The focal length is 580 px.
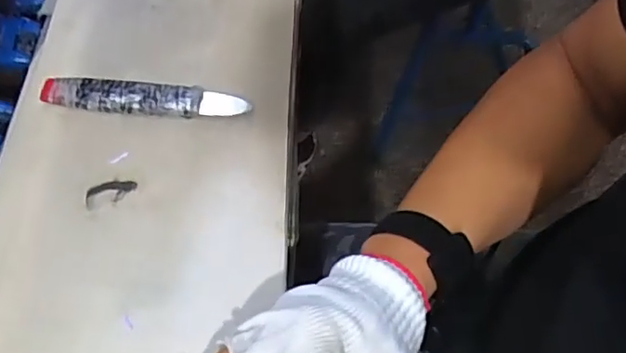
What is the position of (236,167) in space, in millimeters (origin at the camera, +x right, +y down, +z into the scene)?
(-60, -7, 456)

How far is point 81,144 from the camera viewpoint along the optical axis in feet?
1.499

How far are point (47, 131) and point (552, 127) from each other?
0.378 meters

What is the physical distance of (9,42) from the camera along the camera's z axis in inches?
22.99

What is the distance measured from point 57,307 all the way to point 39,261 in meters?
0.036

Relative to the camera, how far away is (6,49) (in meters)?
0.581

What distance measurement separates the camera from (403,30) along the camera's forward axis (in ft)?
2.943

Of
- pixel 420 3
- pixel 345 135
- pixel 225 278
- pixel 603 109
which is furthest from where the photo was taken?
pixel 345 135

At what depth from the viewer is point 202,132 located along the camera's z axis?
46.7cm

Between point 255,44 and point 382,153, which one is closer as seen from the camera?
point 255,44

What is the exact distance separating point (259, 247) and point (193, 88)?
0.143m

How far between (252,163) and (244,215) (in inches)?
1.75

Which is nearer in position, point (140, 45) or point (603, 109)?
point (603, 109)

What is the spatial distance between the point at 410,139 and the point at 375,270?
3.187ft

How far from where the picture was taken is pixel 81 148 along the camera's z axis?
455 millimetres

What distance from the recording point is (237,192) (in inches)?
17.65

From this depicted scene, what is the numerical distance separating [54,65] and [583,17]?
0.414 meters

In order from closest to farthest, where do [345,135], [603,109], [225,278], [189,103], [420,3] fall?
1. [603,109]
2. [225,278]
3. [189,103]
4. [420,3]
5. [345,135]

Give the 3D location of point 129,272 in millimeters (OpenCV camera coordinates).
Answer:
(-131, 69, 414)

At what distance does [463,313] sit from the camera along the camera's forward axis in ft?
1.617

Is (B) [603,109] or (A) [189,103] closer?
(B) [603,109]

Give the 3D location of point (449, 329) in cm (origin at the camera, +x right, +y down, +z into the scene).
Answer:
(11.4, 12.8, 48.7)

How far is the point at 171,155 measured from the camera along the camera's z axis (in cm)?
46.0
